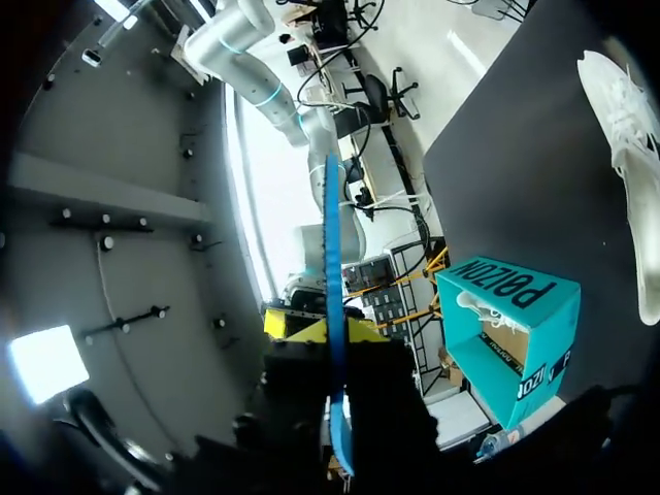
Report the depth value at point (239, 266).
approximately 3.10 meters
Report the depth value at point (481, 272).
approximately 0.44 meters
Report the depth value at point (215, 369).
approximately 2.33 meters
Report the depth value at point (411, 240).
approximately 3.06 meters
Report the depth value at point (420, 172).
approximately 2.59 meters
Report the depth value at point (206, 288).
approximately 2.85 meters
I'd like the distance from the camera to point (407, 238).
approximately 3.05 meters
